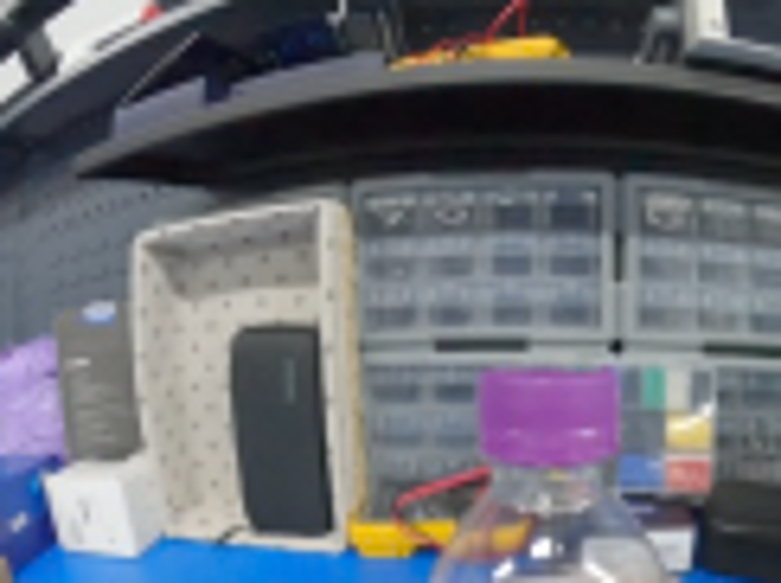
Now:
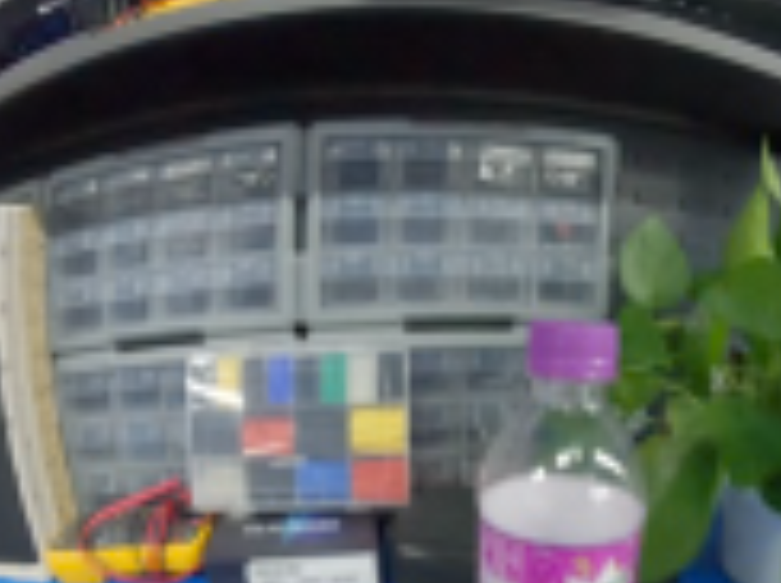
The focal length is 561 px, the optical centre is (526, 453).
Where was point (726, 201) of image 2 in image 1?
out of view
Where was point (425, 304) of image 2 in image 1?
[719, 332]
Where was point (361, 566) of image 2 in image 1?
[682, 540]
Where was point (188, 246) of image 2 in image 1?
[513, 265]
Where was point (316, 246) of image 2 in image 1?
[634, 277]
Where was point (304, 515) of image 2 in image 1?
[625, 499]
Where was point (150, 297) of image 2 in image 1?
[473, 306]
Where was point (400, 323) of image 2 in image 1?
[699, 346]
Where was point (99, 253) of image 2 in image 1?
[418, 260]
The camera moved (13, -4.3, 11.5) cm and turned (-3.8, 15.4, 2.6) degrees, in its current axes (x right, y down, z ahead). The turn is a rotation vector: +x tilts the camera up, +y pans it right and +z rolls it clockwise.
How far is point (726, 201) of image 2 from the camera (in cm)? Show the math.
Match in image 1: out of view, so can't triangulate
Estimated depth ≈ 67.1 cm
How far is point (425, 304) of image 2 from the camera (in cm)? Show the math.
Match in image 1: (719, 332)
Lens distortion: too large to triangulate
Estimated depth ≈ 47.1 cm
